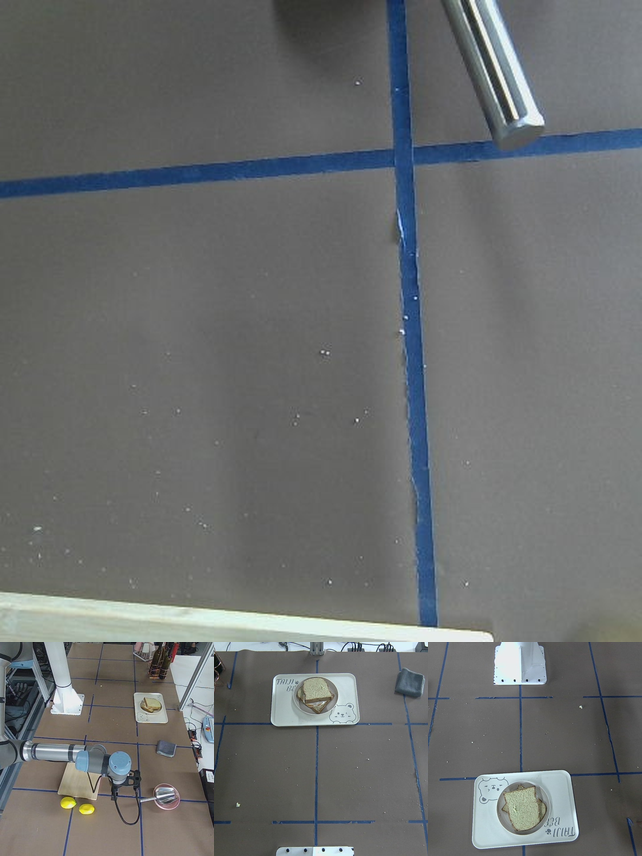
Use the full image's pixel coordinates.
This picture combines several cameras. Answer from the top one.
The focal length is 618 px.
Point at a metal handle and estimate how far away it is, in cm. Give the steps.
Pixel: (492, 74)
Opposite edges: (470, 77), (518, 59)
Apparent span = √((518 − 470)² + (77 − 59)²) = 51 px
Real span ≈ 1.8 cm
Depth = focal length × real span / apparent span = 618 × 1.8 / 51 = 21.8 cm
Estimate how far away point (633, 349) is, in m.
0.328
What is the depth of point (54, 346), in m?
0.360
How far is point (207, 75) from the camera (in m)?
0.343
